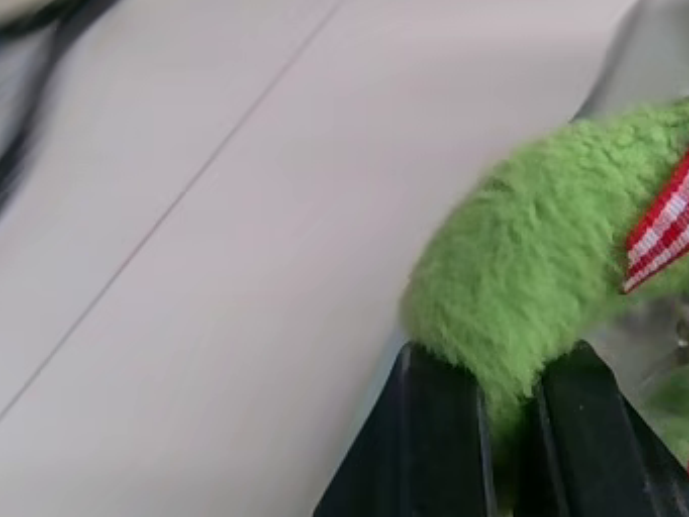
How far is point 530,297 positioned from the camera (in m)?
0.077

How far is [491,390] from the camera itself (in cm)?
7.5

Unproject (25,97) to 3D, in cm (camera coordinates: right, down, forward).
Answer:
(-19.5, -9.8, 50.7)

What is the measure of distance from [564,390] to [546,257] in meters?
0.014

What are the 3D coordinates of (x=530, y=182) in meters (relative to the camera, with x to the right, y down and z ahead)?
(0.020, -0.008, 0.084)

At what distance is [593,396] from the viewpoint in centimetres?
7.2

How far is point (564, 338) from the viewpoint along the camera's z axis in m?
0.078

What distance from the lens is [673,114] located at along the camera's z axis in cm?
8.6

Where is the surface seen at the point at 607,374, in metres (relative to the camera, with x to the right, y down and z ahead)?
(0.025, 0.011, 0.075)

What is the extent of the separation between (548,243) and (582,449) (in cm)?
2.2

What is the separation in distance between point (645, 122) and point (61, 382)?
311 millimetres

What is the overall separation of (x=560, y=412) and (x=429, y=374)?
0.043 feet

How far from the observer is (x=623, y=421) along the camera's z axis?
0.069m

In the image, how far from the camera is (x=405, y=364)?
3.08 inches

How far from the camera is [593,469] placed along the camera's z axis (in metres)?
0.065

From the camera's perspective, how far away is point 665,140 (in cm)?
8.4

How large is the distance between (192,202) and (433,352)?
36.6 cm
